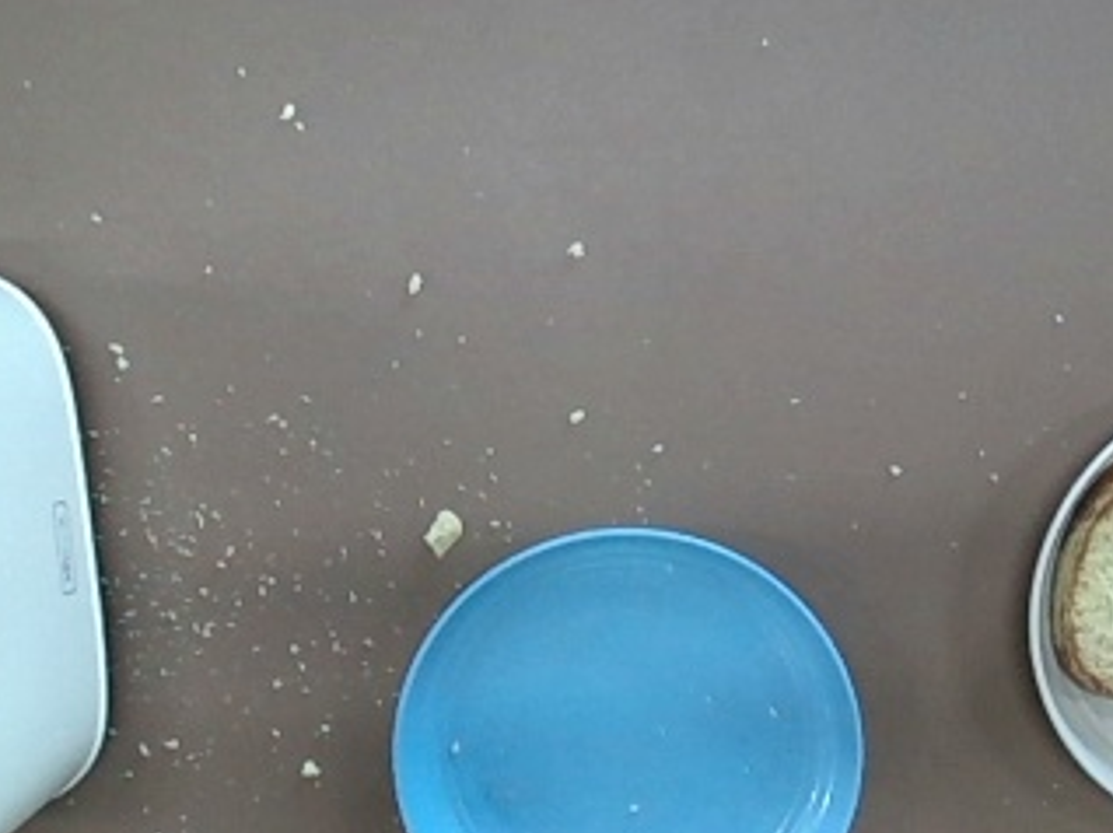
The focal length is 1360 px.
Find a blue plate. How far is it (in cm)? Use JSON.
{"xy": [624, 722], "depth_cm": 58.6}
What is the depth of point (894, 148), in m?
0.555
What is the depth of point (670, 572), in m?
0.570
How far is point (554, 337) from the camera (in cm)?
56.8
